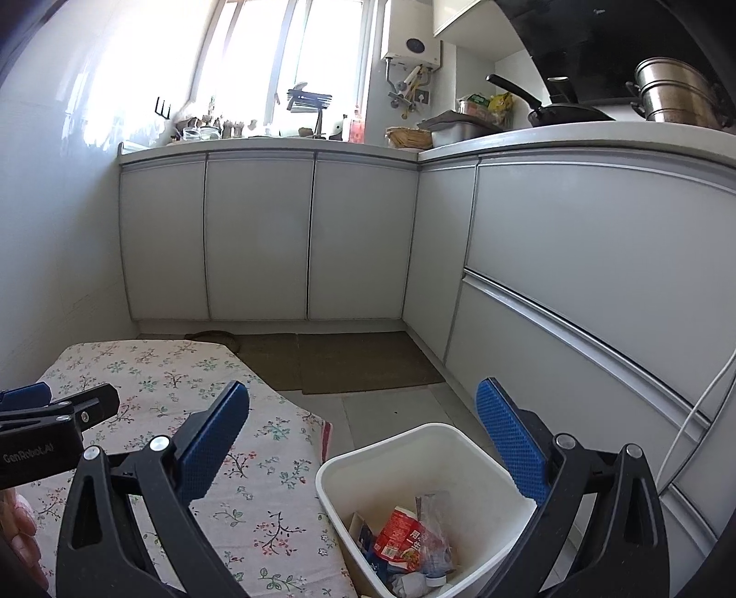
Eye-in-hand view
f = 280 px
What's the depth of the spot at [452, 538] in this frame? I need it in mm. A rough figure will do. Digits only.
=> 355
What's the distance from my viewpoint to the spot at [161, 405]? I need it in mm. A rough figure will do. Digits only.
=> 339
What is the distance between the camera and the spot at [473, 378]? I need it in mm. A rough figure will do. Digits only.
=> 707
